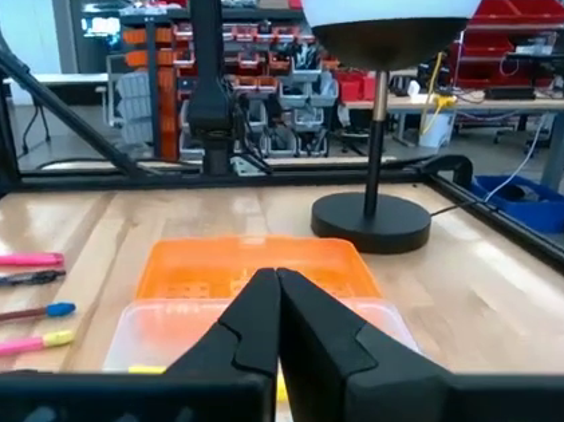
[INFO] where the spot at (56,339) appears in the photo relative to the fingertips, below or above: Below.
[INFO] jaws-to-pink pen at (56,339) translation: Left by 15.7 centimeters, down by 17.2 centimeters, forward by 20.3 centimeters.
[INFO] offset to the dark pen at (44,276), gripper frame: Left by 21.0 centimeters, down by 17.1 centimeters, forward by 30.8 centimeters.
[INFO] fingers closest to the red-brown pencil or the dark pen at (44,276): The red-brown pencil.
